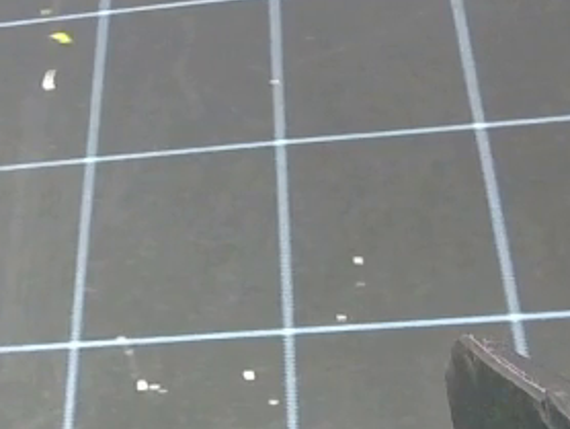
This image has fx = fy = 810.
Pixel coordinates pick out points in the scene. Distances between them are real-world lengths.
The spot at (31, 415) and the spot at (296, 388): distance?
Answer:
Approximately 12.4 centimeters
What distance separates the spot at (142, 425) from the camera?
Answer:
Approximately 35.9 centimeters
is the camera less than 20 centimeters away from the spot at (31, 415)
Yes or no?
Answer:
No
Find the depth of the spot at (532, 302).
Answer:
Approximately 37.5 centimeters
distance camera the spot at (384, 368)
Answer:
Approximately 36.4 centimeters
